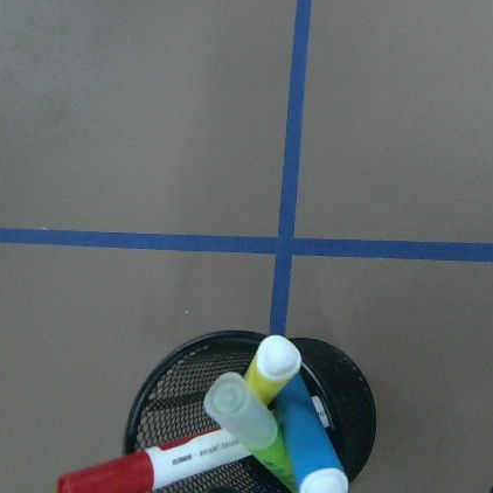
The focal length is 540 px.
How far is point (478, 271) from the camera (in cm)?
28.4
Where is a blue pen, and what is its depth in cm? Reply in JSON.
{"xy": [318, 469], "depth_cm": 17.7}
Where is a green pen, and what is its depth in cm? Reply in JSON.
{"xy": [233, 404], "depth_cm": 17.9}
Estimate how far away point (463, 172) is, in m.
0.30
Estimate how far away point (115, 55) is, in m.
0.38
